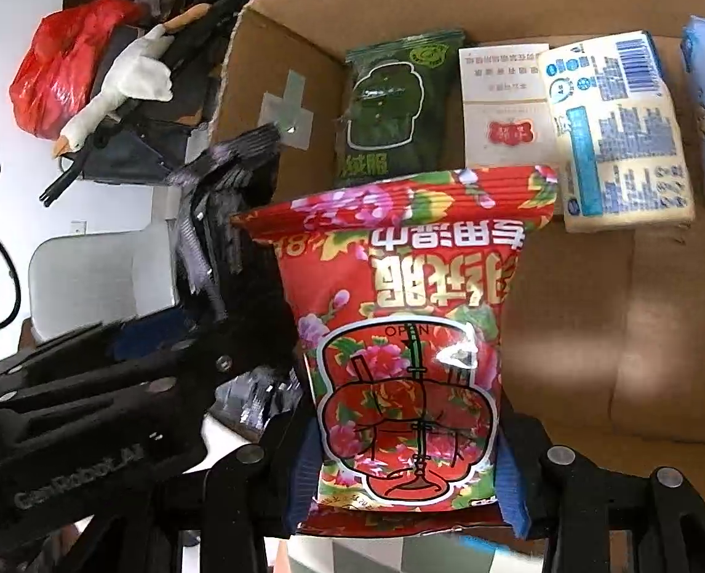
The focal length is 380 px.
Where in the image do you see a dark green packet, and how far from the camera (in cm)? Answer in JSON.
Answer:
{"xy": [394, 112], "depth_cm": 19.1}

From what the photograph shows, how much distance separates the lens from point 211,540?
0.06 metres

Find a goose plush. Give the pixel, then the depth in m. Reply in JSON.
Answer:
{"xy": [128, 75], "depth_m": 1.020}

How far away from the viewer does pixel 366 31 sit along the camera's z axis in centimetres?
21.0

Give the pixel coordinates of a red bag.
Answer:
(67, 57)

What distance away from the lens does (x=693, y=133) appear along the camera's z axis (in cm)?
12.8

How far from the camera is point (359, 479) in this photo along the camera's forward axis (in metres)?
0.10

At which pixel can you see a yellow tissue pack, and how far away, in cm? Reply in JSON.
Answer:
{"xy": [615, 130], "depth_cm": 12.7}

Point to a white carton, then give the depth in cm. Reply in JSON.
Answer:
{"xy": [503, 107], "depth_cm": 18.8}

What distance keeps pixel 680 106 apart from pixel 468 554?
0.35 metres

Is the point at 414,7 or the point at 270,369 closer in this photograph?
the point at 270,369

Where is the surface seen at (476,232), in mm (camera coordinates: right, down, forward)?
(28, -12, 82)

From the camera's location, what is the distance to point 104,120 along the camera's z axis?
111.5 centimetres

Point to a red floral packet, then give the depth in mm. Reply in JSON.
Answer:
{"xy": [405, 328], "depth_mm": 88}

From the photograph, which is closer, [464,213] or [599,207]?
[464,213]

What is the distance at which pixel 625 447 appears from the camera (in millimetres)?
151

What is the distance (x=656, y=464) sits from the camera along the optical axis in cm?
12.8

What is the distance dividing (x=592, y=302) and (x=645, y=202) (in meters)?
0.07

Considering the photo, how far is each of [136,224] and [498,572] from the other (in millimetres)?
2215

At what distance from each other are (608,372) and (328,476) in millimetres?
166

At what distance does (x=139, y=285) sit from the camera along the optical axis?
1.21m

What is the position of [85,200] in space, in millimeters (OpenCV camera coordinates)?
(-1427, -436, 1602)

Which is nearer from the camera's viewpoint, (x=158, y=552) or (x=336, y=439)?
(x=158, y=552)
